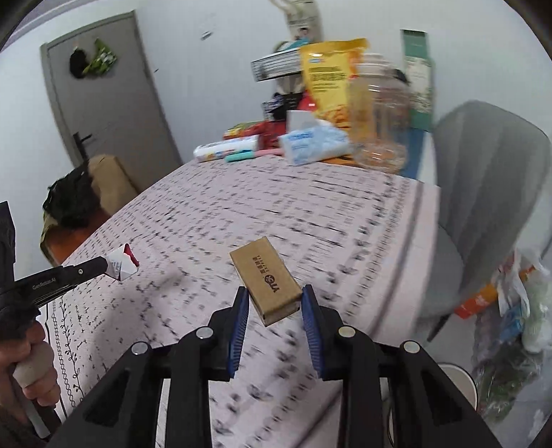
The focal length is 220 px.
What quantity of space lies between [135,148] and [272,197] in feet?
5.578

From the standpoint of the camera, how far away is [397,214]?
0.928 feet

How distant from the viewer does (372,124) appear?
347 millimetres

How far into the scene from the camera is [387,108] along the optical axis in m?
0.312

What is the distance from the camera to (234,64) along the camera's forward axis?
0.927 m

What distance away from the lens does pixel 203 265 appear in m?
0.279

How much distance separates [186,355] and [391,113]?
16.67 inches

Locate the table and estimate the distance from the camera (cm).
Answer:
[273, 203], 36.0 cm

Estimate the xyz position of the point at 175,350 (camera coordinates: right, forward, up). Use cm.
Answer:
(-3.5, 6.1, -4.3)

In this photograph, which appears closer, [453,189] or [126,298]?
[126,298]

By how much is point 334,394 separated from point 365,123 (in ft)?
1.342

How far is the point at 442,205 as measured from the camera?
597 millimetres

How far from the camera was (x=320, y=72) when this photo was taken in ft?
1.578

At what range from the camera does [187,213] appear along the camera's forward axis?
0.397 metres

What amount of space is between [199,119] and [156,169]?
664 millimetres

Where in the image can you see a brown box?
(265, 280)

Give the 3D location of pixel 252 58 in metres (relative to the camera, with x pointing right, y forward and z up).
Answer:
(-0.113, 0.850, 0.816)

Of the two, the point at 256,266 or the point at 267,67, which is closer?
the point at 256,266

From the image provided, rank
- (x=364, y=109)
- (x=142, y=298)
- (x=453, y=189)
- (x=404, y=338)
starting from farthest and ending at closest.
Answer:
1. (x=453, y=189)
2. (x=364, y=109)
3. (x=142, y=298)
4. (x=404, y=338)
